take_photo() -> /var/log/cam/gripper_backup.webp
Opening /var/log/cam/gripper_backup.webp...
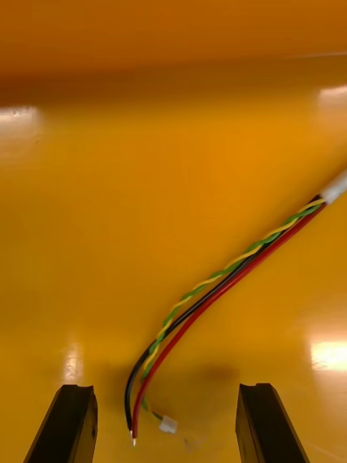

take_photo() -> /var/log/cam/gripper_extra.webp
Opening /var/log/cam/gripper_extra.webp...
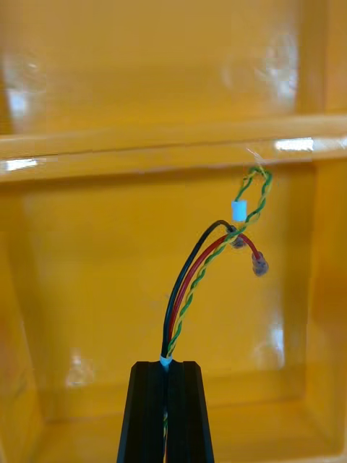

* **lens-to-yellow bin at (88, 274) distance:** 28.2 centimetres.
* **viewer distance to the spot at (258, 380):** 32.2 centimetres.
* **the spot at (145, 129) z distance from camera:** 19.3 centimetres.
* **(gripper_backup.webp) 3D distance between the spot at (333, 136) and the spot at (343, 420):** 10.3 centimetres.
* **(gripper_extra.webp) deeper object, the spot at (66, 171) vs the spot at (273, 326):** The spot at (273, 326).
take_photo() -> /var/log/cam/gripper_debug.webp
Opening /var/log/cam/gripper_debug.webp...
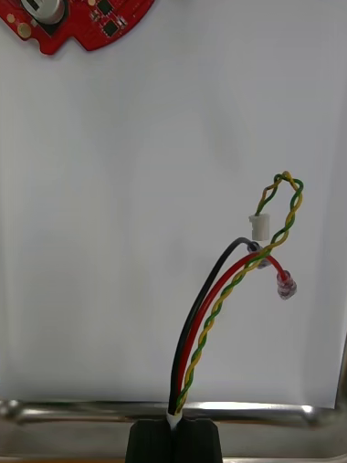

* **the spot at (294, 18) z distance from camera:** 17.8 centimetres.
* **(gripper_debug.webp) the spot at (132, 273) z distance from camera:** 20.2 centimetres.
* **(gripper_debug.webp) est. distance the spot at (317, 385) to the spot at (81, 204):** 18.2 centimetres.
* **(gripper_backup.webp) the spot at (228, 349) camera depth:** 10.9 centimetres.
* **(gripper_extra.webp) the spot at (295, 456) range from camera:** 27.6 centimetres.
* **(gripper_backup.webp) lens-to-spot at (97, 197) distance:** 9.4 centimetres.
